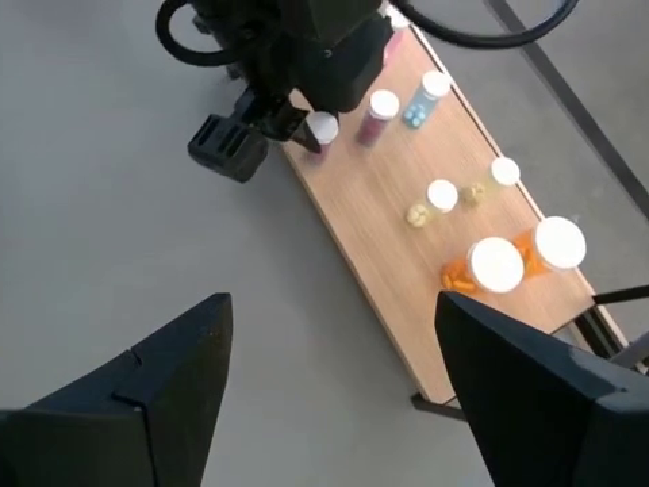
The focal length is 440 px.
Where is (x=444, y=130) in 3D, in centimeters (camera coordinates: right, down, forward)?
(12.3, -11.7, 46.3)

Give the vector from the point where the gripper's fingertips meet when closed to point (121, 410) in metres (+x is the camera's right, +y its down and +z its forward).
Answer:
(-0.031, 0.003, -0.054)

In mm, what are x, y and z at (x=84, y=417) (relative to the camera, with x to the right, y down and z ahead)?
(-26, 19, 45)

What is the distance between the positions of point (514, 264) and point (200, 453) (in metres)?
0.329

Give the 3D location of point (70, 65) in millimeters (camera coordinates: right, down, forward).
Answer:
(-275, -193, 460)

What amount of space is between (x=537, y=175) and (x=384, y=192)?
1256 mm

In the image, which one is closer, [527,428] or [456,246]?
[527,428]

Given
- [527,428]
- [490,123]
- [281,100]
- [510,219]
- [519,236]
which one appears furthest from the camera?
[490,123]

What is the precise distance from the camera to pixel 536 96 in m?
1.585

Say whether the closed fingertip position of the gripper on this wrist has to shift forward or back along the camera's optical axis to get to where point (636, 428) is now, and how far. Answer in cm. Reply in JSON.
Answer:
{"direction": "back", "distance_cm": 5.6}

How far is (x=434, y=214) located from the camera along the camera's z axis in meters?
0.431

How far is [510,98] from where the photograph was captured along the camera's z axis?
5.129ft

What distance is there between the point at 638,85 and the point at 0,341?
2068 millimetres

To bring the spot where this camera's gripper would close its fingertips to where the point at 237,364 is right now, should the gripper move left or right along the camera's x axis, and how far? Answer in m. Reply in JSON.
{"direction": "left", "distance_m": 0.087}

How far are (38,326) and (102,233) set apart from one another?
0.333ft

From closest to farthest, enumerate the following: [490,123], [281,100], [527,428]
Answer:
[527,428] < [281,100] < [490,123]

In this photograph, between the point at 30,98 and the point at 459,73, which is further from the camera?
the point at 459,73

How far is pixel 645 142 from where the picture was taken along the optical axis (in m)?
1.612

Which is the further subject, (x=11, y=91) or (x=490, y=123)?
(x=490, y=123)

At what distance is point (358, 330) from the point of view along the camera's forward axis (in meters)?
0.436

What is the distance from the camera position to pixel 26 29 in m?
0.463

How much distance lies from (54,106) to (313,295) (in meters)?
0.334

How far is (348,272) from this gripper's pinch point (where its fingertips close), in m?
0.341

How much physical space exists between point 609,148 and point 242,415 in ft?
5.466

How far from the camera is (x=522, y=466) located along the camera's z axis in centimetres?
7.5

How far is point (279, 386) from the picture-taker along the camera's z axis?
0.409 meters

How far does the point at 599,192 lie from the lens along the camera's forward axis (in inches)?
59.81
